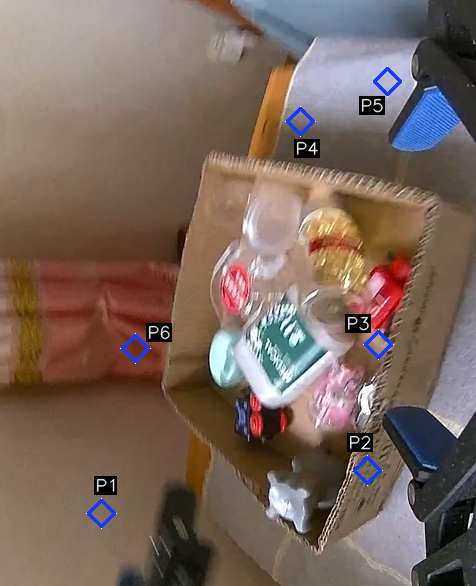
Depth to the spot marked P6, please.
815 mm.
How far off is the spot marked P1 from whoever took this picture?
502 mm.
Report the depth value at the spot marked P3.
284 mm.
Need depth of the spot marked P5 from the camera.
295 mm.
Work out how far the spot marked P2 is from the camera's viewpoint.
231 mm.
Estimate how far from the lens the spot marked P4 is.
377 mm.
